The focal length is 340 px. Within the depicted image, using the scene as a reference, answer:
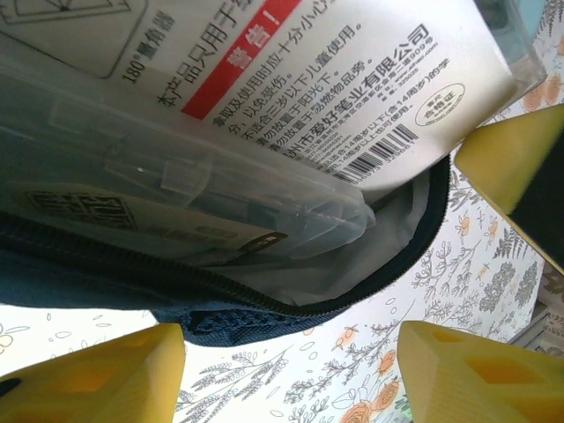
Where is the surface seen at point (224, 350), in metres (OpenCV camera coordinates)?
(-0.032, 0.072, 0.179)

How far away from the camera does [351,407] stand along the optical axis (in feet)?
0.86

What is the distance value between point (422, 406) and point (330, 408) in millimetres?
196

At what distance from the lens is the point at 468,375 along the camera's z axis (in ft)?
0.20

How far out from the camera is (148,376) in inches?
2.84

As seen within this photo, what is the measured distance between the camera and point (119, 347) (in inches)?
2.98

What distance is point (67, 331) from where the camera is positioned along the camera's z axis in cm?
13.3

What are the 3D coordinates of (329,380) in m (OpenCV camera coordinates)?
(0.031, 0.118, 0.239)

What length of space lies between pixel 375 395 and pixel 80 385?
0.27m

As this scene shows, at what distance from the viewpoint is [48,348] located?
0.13 meters

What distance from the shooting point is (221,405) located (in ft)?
0.61

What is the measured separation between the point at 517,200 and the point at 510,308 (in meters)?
0.40

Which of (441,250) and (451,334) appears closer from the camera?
(451,334)

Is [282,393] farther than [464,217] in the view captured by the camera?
No

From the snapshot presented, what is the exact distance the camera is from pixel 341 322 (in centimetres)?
23.0

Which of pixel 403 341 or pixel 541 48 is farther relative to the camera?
pixel 541 48

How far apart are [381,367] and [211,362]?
0.520ft
